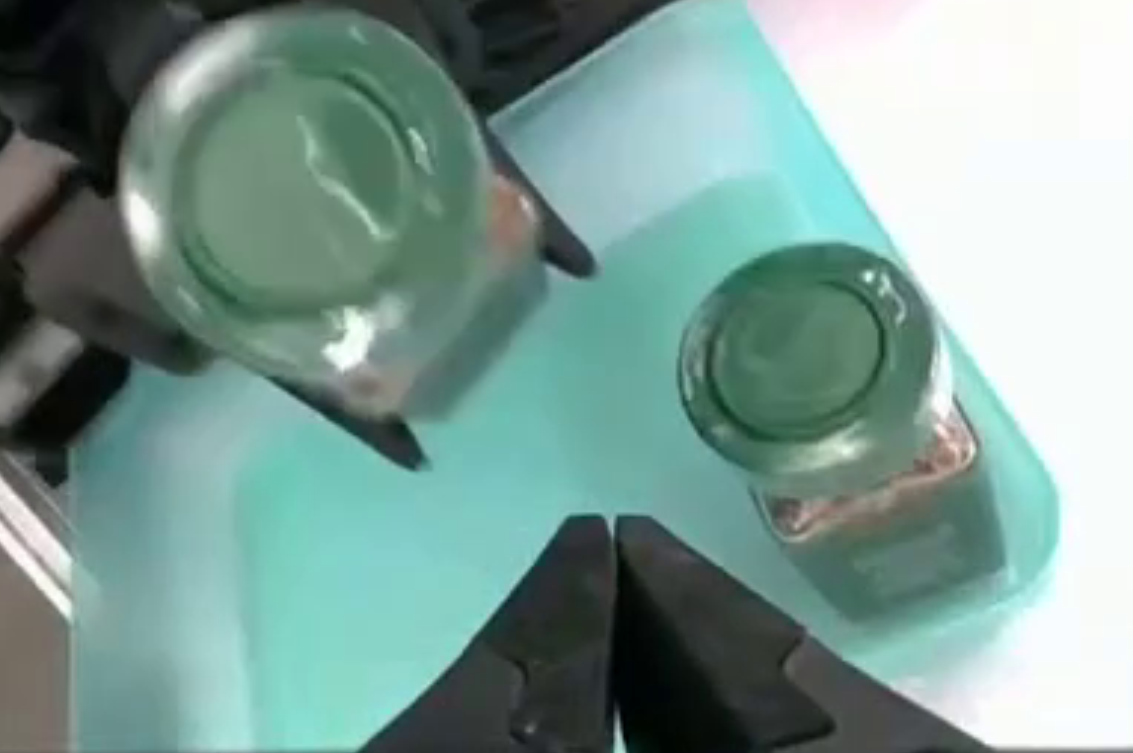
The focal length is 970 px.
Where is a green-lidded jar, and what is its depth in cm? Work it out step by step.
Position in the image: (817, 369)
Edges: (737, 466), (952, 388)
Size in pixels = sqrt((952 - 737)^2 + (466 - 388)^2) = 229 px
Actual size: about 3.7 cm
Distance from the camera = focal length * actual size / size in pixels = 970 * 3.7 / 229 = 15.7 cm
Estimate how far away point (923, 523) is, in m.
0.18
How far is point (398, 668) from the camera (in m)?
0.31
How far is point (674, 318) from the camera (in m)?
0.32
